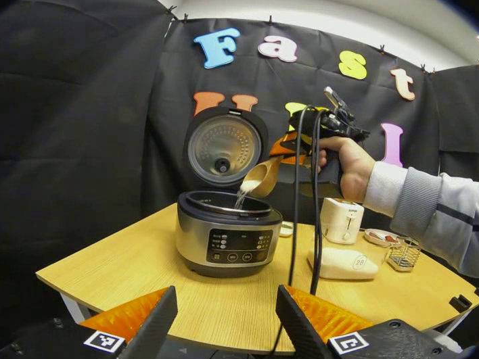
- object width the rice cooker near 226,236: 19.5 cm
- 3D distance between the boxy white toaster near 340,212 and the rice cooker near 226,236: 49.5 cm
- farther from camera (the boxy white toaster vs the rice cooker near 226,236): the boxy white toaster
